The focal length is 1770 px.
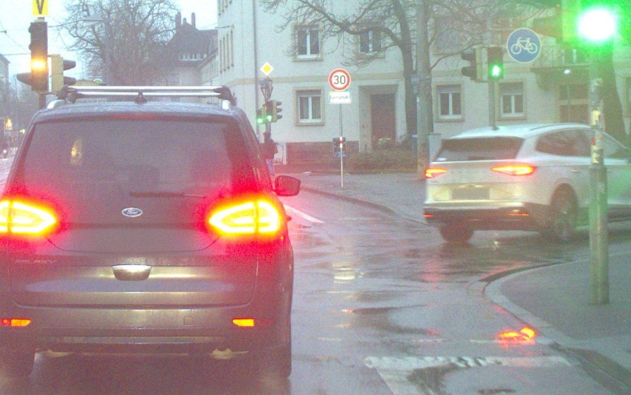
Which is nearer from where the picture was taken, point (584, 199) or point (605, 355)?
point (605, 355)

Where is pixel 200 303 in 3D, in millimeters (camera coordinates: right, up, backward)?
(-626, -570, -9618)

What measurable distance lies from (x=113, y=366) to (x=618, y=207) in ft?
52.3

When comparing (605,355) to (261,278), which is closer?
(261,278)

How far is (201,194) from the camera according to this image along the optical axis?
9.71m

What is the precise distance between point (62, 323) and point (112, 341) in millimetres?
291

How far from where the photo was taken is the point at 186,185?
9.64m

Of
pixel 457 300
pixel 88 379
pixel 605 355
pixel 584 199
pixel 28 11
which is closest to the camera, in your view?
pixel 88 379

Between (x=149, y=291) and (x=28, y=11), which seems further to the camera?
(x=28, y=11)

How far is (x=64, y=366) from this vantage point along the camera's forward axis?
9669mm

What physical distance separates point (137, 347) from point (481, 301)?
7.18 m

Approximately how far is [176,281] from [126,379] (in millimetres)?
593

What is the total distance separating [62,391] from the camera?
9.92 m

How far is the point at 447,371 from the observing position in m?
11.6

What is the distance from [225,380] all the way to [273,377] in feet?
0.99

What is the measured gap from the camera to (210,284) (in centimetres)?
963

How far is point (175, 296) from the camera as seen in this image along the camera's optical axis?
9655mm

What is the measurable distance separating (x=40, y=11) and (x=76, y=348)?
736 inches

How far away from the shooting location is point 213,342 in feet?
32.0

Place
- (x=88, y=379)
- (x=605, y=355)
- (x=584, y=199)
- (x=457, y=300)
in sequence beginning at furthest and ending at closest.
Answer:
1. (x=584, y=199)
2. (x=457, y=300)
3. (x=605, y=355)
4. (x=88, y=379)

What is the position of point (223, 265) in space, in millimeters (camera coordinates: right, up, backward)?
(-497, -366, -9640)

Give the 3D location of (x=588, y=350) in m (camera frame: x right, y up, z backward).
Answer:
(2.00, -1.11, -13.07)

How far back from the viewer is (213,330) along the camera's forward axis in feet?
31.5
